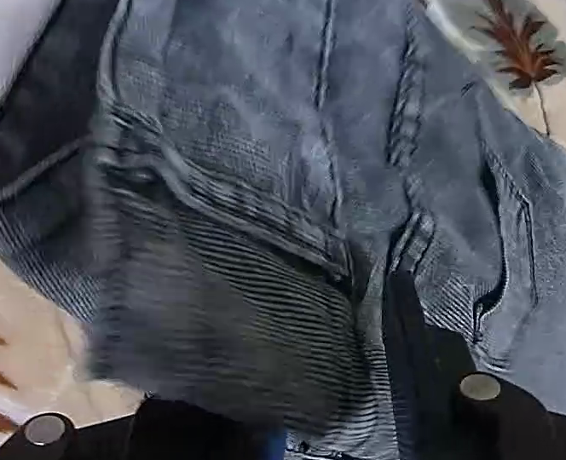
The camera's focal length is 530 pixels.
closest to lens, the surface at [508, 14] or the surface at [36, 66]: The surface at [36, 66].
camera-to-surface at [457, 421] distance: 75 millimetres.
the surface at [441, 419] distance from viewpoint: 76 millimetres.
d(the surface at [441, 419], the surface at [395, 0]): 189 millimetres.
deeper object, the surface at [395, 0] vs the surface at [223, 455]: The surface at [395, 0].
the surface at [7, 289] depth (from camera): 148 millimetres.
